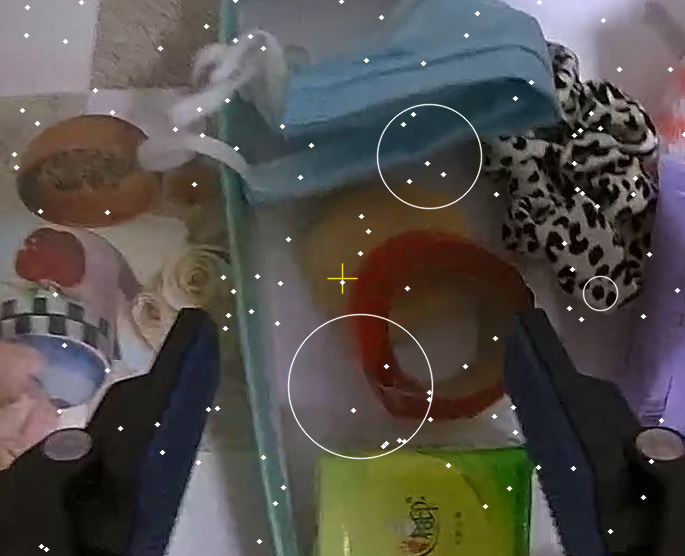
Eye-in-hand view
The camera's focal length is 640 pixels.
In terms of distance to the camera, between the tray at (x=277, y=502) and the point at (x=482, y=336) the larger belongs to the point at (x=482, y=336).
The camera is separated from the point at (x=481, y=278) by 191 millimetres.
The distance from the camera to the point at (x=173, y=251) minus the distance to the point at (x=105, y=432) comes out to 120 millimetres.
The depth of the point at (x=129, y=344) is 200 millimetres.
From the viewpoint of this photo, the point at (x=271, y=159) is 182 millimetres away.
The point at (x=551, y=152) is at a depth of 191 millimetres.
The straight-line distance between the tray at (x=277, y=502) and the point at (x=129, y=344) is 70 millimetres.
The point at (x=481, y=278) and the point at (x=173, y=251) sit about 98 millimetres from each other.
